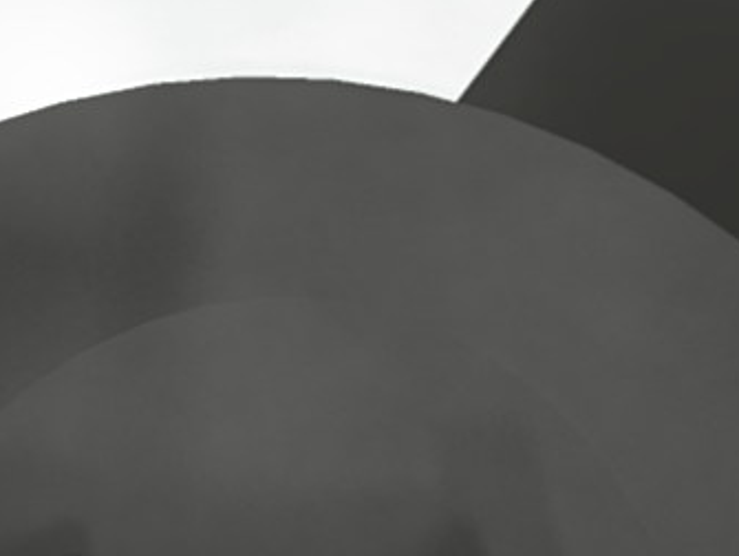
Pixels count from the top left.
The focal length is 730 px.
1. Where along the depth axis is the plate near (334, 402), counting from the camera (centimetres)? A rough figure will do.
about 15 cm
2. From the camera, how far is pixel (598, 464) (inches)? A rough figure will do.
about 6 in
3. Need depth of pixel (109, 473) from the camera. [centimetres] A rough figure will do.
about 14 cm
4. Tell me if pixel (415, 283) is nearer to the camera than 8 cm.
no
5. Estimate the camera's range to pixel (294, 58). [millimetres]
about 216 mm
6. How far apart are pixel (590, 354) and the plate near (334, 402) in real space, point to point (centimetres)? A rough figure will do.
about 6 cm
